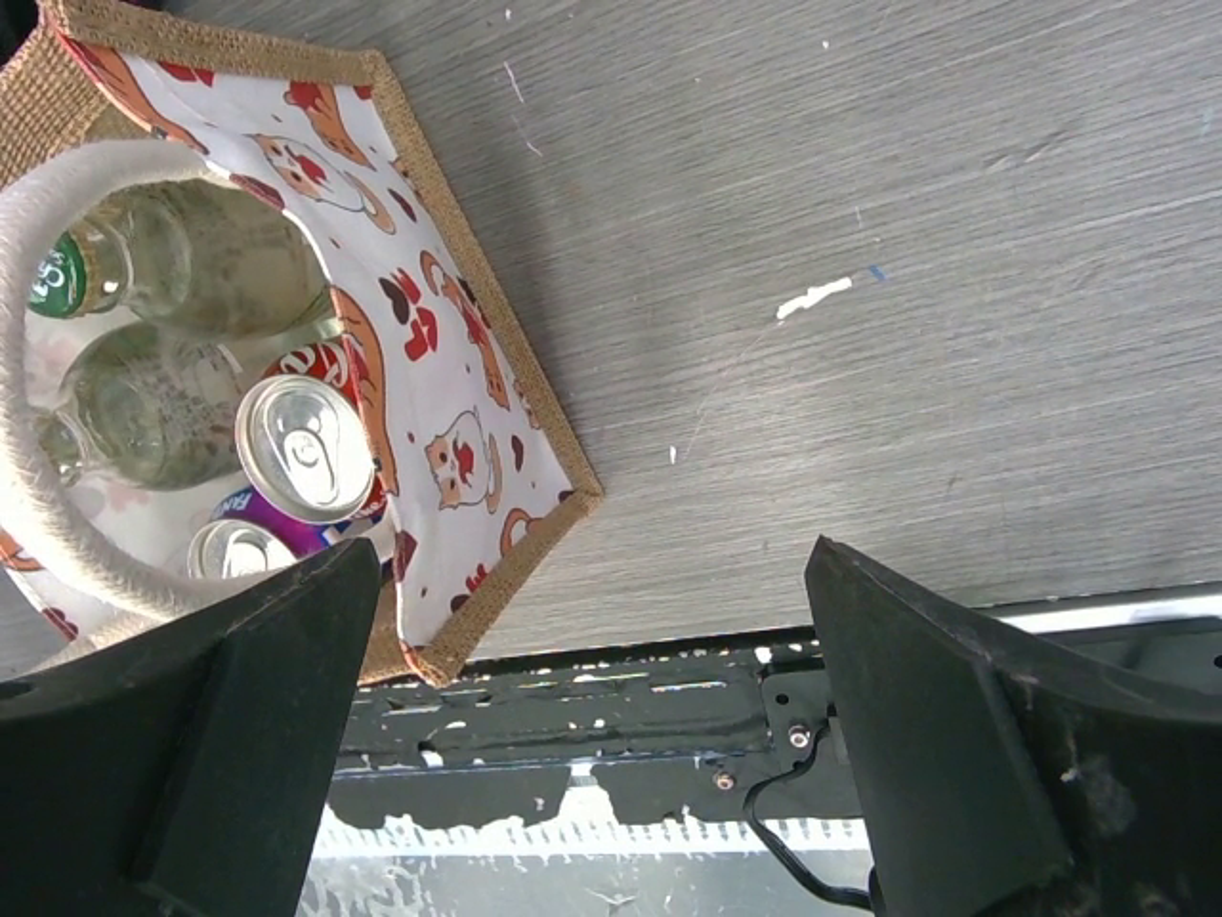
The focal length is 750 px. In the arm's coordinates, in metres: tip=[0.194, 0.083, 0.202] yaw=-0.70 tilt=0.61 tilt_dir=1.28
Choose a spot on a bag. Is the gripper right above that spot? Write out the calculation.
Bag: at (302, 125)
Where the gripper would land: (714, 373)
Gap right in the image ≈ -0.141 m
Gap up in the image ≈ 0.096 m
Image right, in the arm's axes = (cos(yaw), sin(yaw)) = (cos(-0.70), sin(-0.70)) = (0.765, -0.644)
Image up, in the arm's axes = (-sin(yaw), cos(yaw)) = (0.644, 0.765)
Move = gap right × image right + gap up × image up = -0.141 × (0.765, -0.644) + 0.096 × (0.644, 0.765) = (-0.046, 0.164) m
Goal = tip + move = (0.194, 0.083) + (-0.046, 0.164) = (0.148, 0.247) m
Distance to move = √((-0.046)² + 0.164²) = 0.170 m
Lined up (within 0.02 m)? 0.170 ≥ 0.02, so no
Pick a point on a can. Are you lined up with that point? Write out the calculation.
Can: at (302, 447)
Where the gripper would land: (714, 373)
Gap right in the image ≈ -0.123 m
Gap up in the image ≈ -0.009 m
Image right, in the arm's axes = (cos(yaw), sin(yaw)) = (cos(-0.70), sin(-0.70)) = (0.765, -0.644)
Image up, in the arm's axes = (-sin(yaw), cos(yaw)) = (0.644, 0.765)
Move = gap right × image right + gap up × image up = -0.123 × (0.765, -0.644) + (-0.009) × (0.644, 0.765) = (-0.100, 0.072) m
Goal = tip + move = (0.194, 0.083) + (-0.100, 0.072) = (0.094, 0.155) m
Distance to move = √((-0.100)² + 0.072²) = 0.123 m
Lined up (within 0.02 m)? 0.123 ≥ 0.02, so no
